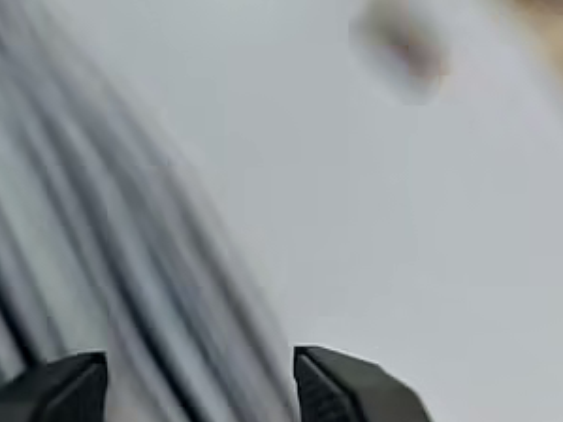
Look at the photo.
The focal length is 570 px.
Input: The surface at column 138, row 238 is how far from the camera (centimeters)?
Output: around 12.6 centimeters
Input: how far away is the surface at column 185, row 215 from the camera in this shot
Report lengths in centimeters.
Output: around 13.8 centimeters
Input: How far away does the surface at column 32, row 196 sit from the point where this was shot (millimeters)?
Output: around 117 millimeters
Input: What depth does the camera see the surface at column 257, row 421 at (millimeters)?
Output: around 115 millimeters
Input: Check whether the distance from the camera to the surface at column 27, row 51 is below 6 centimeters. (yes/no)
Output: no
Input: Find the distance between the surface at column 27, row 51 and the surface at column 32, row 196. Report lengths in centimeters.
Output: around 4.4 centimeters
